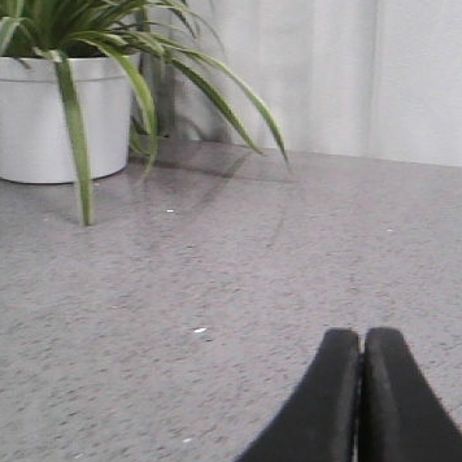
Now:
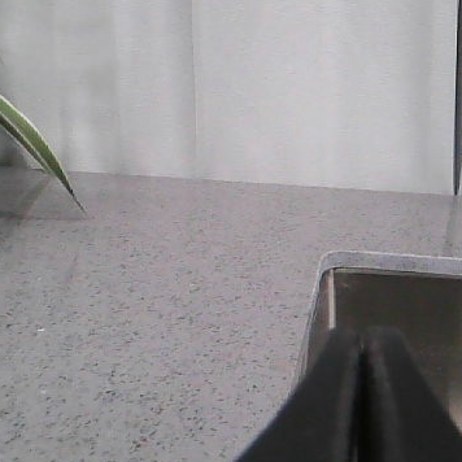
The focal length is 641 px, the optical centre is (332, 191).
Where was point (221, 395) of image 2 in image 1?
[432, 298]
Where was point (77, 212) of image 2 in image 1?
[283, 176]
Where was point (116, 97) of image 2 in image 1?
[308, 87]
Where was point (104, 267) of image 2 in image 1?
[319, 215]
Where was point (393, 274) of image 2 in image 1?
out of view
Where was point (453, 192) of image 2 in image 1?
out of view
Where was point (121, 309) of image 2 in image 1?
[341, 242]
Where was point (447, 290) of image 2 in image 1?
out of view
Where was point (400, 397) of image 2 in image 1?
on the gripper
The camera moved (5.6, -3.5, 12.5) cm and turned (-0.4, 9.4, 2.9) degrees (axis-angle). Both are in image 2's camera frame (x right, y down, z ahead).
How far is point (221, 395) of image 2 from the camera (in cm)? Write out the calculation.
In image 1: (432, 298)
Lens distortion: small
Corrected for the turn = (432, 298) rotated by (0.4, -9.4, -2.9) degrees = (331, 290)
Disparity in x = 331 − 221 = 110 px
Pixels from centre = 331 − 332 = -1 px
Depth = (focal length × move right − pixels from centre × move ahead) / disparity = (641 × 5.6 − (-1) × 12.5) / 110 = (3589.6 − (-12.5)) / 110 = 3602.1 / 110 = 32.7 cm
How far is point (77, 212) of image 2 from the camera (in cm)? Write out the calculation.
In image 1: (283, 176)
Lens distortion: small
Corrected for the turn = (283, 176) rotated by (0.4, -9.4, -2.9) degrees = (174, 176)
Disparity in x = 174 − 77 = 97 px
Pixels from centre = 174 − 332 = -158 px
Depth = (focal length × move right − pixels from centre × move ahead) / disparity = (641 × 5.6 − (-158) × 12.5) / 97 = (3589.6 − (-1975)) / 97 = 5564.6 / 97 = 57.4 cm
